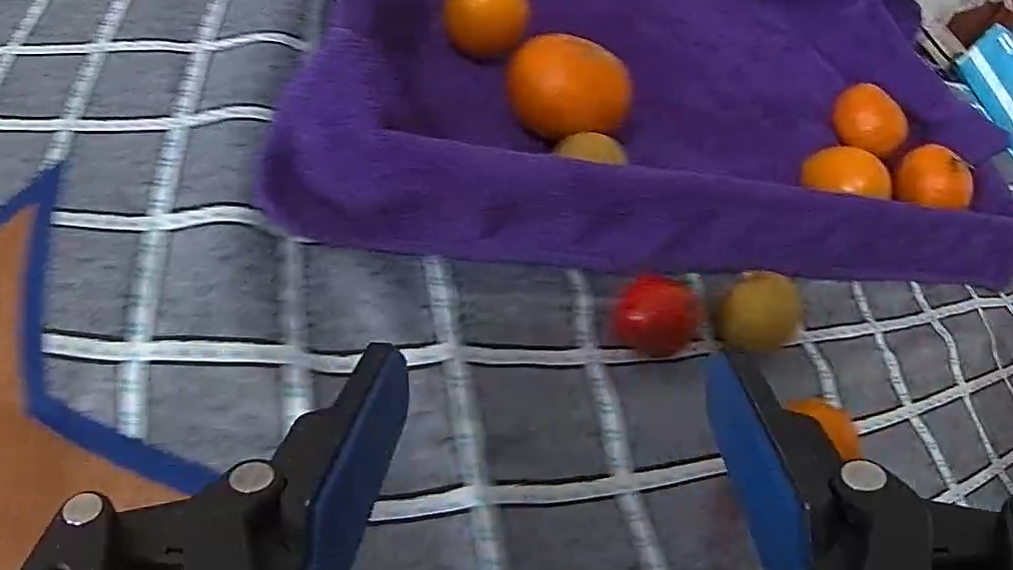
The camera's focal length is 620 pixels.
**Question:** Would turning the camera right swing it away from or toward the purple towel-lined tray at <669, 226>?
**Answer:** toward

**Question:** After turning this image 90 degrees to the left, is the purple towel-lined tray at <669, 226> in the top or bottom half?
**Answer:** top

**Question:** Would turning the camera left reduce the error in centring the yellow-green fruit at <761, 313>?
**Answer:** no

